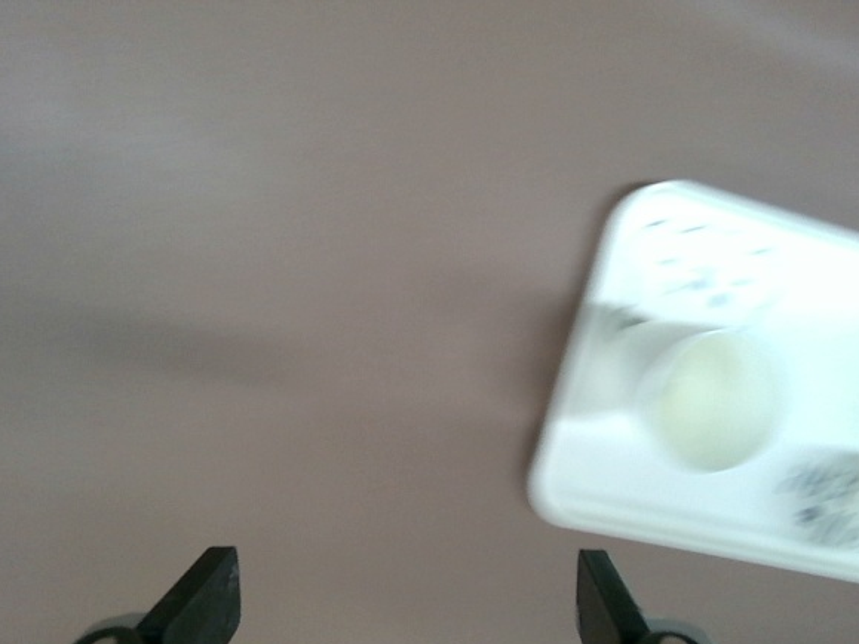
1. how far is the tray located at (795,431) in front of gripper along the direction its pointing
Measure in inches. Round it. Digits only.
9
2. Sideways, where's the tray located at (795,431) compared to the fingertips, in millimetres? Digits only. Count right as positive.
246
